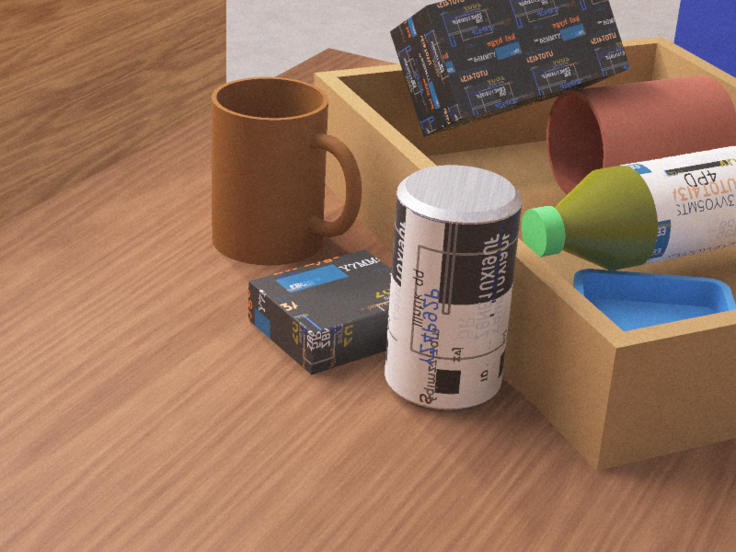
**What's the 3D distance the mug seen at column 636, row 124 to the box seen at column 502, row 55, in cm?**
10.8 centimeters

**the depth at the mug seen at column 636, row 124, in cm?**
95.6 centimeters

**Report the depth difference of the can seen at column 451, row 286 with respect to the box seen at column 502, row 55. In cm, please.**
-20.0 centimeters

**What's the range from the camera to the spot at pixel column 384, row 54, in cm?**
386.1 centimeters

